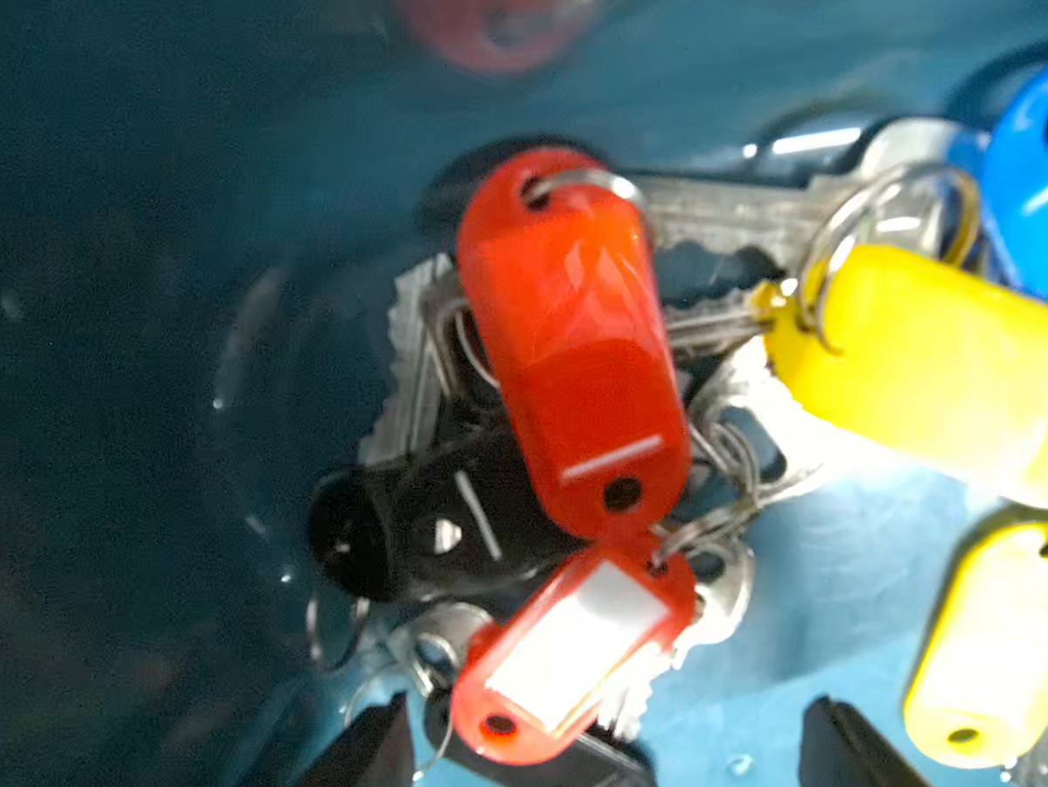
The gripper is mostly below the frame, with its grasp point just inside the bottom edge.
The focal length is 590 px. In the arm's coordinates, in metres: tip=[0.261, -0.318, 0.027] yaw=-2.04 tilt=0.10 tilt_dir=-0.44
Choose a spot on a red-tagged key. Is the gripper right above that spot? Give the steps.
Red-tagged key: at (554, 262)
Where the gripper would land: (592, 742)
Offset right in the image ≈ -0.004 m
Offset up in the image ≈ 0.072 m
Image right, in the arm's axes = (cos(yaw), sin(yaw)) = (cos(-2.04), sin(-2.04)) = (-0.452, -0.892)
Image up, in the arm's axes = (-sin(yaw), cos(yaw)) = (0.892, -0.452)
Move = offset right × image right + offset up × image up = -0.004 × (-0.452, -0.892) + 0.072 × (0.892, -0.452) = (0.066, -0.029) m
Goal = tip + move = (0.261, -0.318) + (0.066, -0.029) = (0.327, -0.347) m
Length of the move = √(0.066² + (-0.029)²) = 0.072 m
Lined up (within 0.02 m)? 0.072 ≥ 0.02, so no
